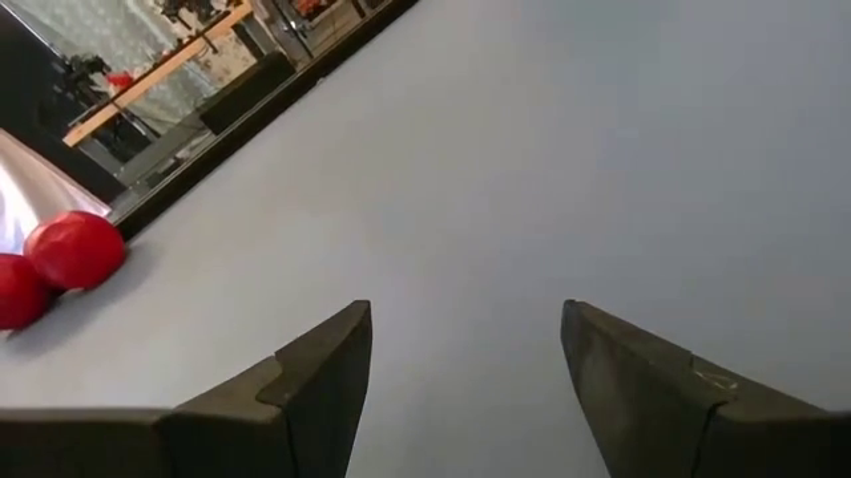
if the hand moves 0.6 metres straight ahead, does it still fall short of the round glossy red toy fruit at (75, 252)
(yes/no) No.
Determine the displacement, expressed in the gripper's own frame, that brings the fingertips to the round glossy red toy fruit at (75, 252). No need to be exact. Shift 12 inches to the left, 3 inches down and 9 inches forward.
